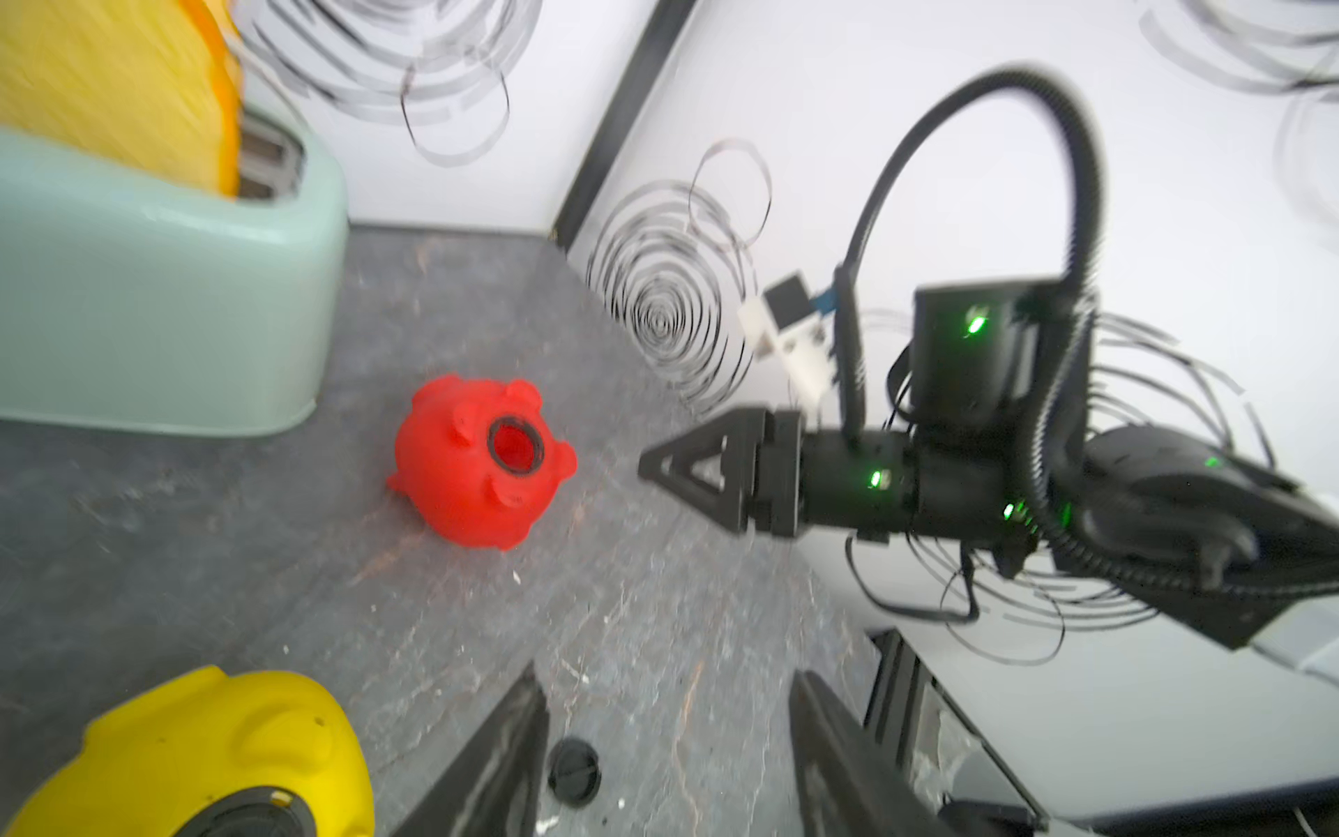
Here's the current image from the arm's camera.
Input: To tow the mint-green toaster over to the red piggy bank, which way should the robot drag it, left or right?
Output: right
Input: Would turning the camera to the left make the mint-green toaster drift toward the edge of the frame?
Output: no
